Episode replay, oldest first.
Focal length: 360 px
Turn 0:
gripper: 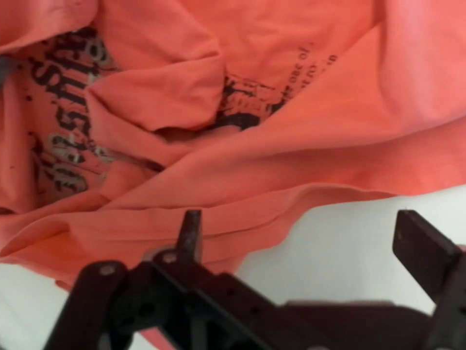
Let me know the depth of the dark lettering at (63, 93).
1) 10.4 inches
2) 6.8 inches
1
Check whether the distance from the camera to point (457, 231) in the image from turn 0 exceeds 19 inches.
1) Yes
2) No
2
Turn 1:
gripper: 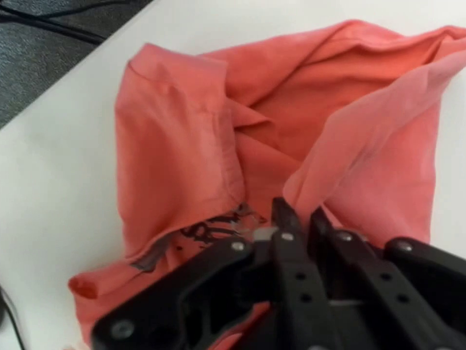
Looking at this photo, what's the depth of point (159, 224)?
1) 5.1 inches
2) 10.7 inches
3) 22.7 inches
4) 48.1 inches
2
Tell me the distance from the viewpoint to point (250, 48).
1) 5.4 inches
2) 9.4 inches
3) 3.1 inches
2
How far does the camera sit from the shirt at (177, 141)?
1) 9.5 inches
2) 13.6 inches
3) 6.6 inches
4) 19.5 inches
1
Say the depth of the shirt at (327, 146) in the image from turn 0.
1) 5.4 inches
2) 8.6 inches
2
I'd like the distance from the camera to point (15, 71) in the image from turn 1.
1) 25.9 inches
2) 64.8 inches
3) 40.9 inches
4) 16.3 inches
3
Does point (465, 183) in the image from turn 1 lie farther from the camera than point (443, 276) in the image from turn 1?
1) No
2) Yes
2
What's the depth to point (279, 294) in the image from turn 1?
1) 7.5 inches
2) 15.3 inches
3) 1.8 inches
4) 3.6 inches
4
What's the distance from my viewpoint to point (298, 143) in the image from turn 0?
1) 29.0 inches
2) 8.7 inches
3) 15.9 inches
2
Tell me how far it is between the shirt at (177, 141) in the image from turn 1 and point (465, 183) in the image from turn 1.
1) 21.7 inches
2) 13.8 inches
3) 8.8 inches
3
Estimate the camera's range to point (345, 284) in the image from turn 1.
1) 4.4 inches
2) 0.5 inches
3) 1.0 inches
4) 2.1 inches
1
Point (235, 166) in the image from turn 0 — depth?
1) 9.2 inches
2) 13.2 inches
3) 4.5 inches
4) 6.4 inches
1
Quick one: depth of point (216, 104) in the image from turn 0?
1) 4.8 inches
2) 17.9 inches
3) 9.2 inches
3
